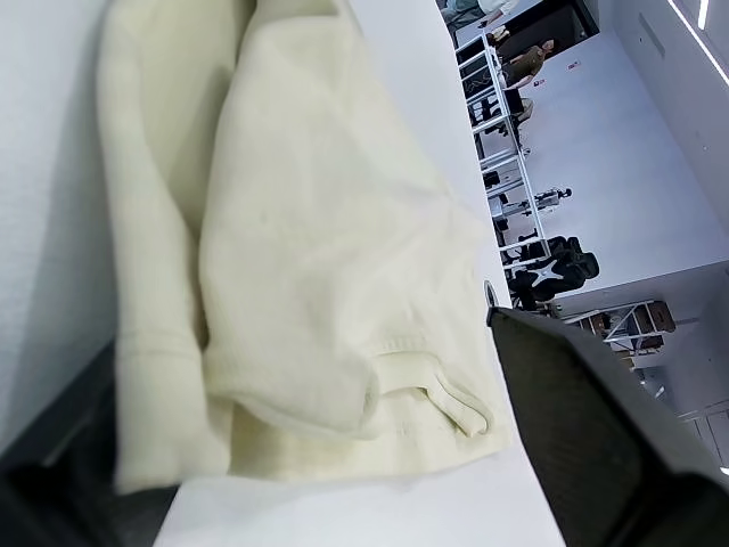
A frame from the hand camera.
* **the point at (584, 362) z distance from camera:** 0.062 meters
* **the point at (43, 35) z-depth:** 0.080 meters
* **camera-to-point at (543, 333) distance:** 0.074 meters
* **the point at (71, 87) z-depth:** 0.083 meters
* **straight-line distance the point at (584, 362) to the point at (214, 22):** 0.145 meters
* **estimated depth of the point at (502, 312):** 0.094 meters
